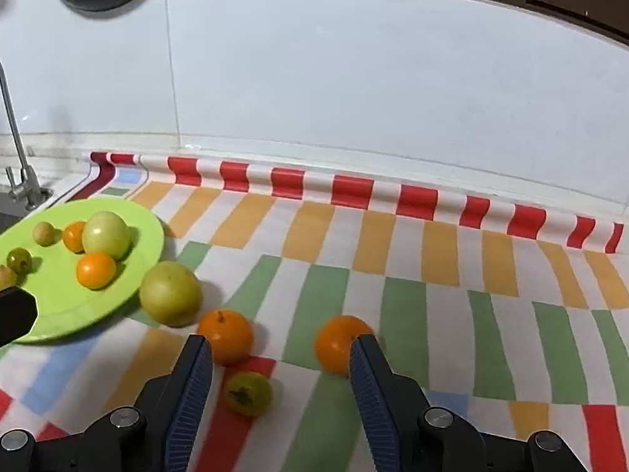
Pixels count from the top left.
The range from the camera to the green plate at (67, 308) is 299 millimetres.
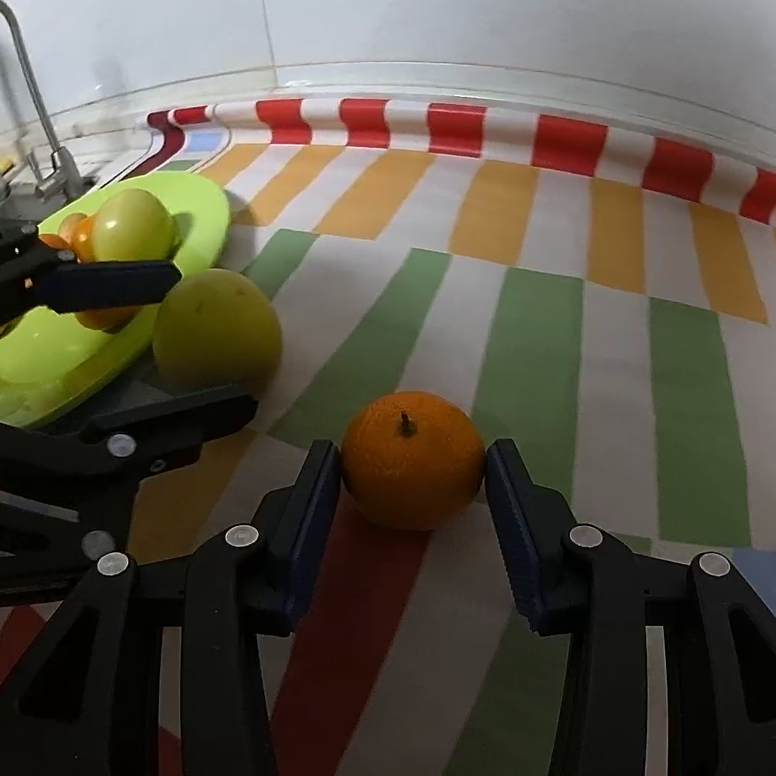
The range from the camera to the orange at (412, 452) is 108 millimetres.
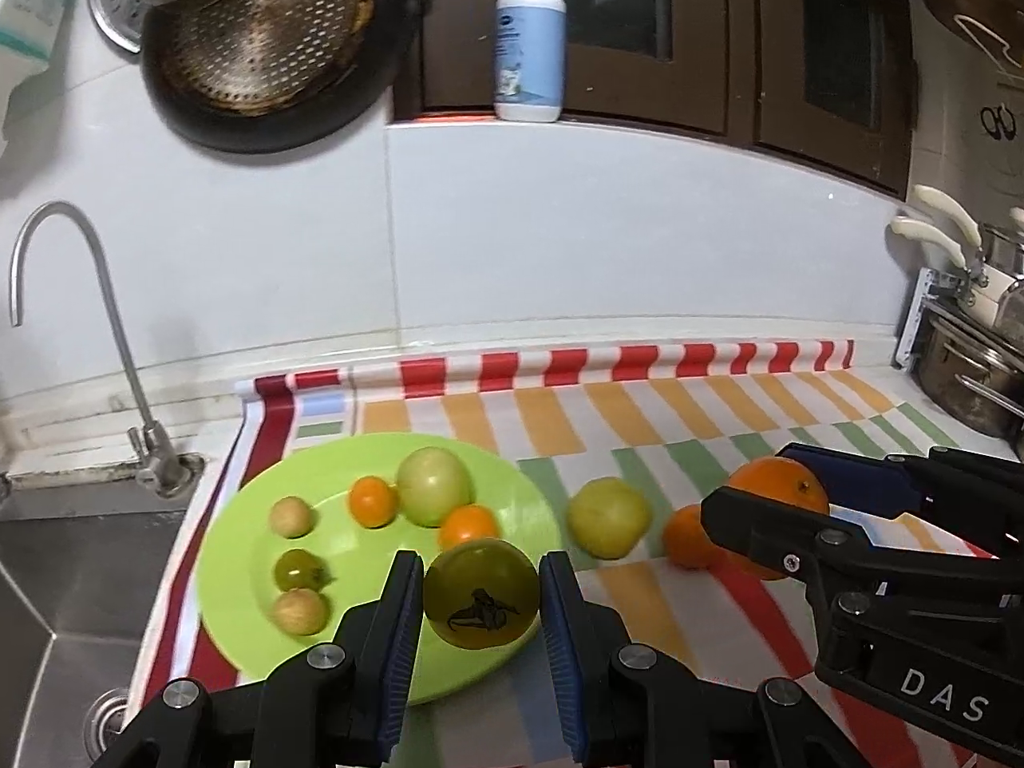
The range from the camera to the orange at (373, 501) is 298 millimetres.
